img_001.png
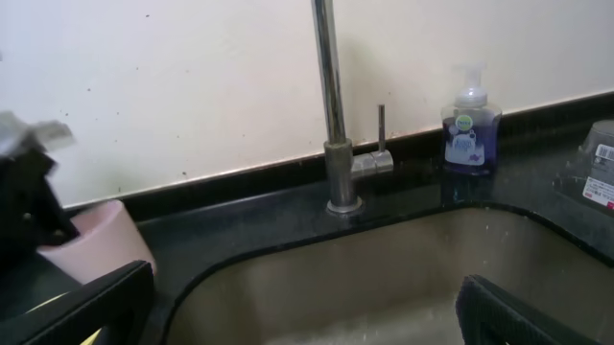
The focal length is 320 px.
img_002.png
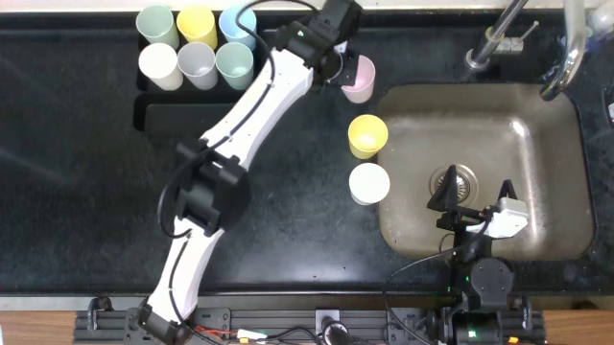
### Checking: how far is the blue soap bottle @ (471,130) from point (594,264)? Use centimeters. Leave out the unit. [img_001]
23.6

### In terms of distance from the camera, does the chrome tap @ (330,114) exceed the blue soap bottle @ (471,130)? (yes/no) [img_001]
no

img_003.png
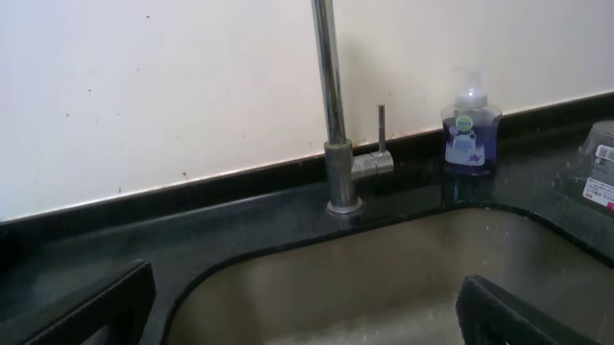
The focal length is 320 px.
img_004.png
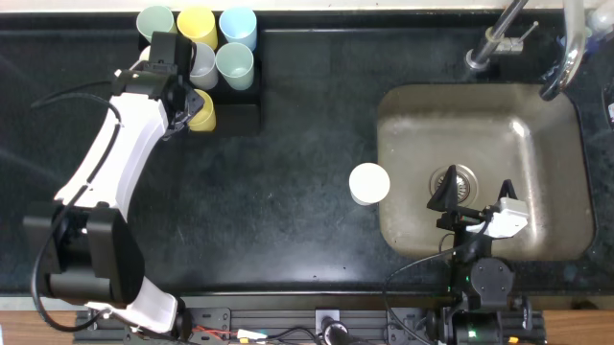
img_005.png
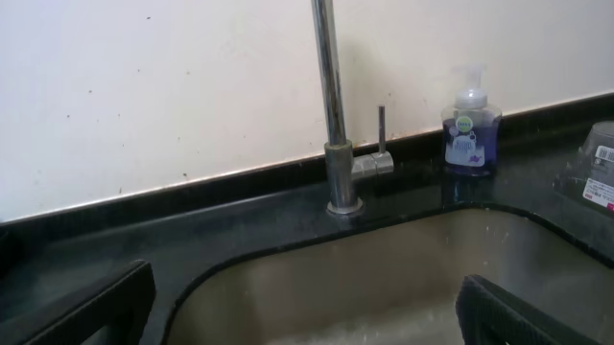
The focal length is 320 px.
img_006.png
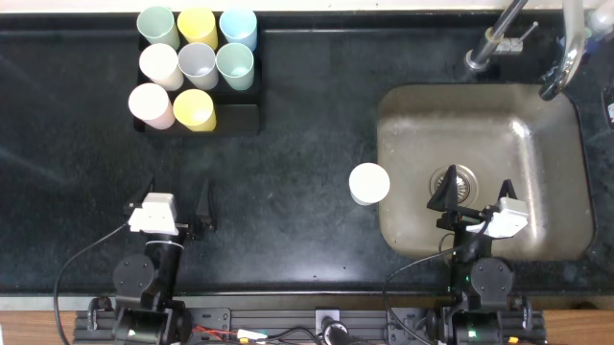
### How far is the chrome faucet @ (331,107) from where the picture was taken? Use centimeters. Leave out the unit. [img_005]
39.8

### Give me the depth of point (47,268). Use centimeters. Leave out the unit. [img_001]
42.6

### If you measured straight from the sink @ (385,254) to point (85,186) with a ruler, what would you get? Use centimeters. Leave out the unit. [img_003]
45.5

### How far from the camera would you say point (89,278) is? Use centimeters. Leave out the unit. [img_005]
39.5

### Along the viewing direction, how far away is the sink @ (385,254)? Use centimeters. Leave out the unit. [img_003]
42.8

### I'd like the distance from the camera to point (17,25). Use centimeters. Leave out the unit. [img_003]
38.6

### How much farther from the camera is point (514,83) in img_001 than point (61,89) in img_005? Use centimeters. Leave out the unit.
14.5

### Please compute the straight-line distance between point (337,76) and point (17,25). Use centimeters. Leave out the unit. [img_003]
39.8

